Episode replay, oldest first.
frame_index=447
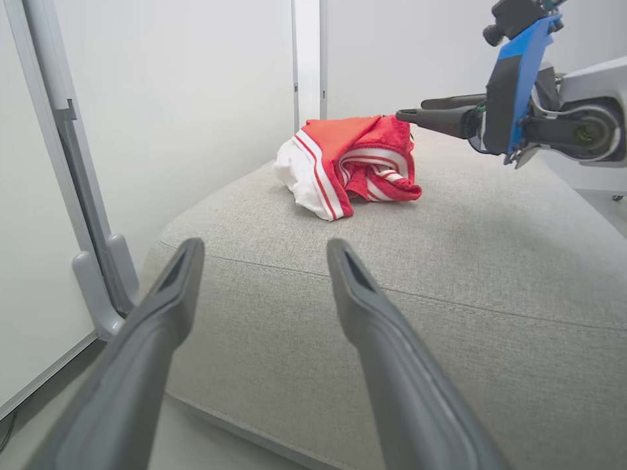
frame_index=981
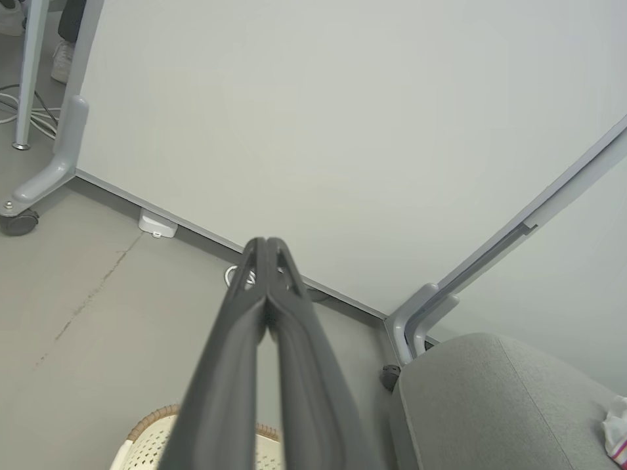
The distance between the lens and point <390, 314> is 98.4 cm.
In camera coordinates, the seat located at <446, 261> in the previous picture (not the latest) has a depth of 29.5 cm.
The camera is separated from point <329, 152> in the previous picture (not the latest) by 36.4 cm.
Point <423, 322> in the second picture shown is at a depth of 98.5 cm.
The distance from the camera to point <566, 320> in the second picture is 101.0 cm.
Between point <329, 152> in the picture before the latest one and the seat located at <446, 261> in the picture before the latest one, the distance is 16.6 cm.
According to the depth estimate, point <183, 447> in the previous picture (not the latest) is 48.2 cm from the camera.
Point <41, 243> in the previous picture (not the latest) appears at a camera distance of 47.2 cm.
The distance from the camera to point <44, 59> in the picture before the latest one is 43.9 cm.
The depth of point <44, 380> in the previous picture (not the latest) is 50.3 cm.
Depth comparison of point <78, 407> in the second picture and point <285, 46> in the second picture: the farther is point <285, 46> in the second picture.
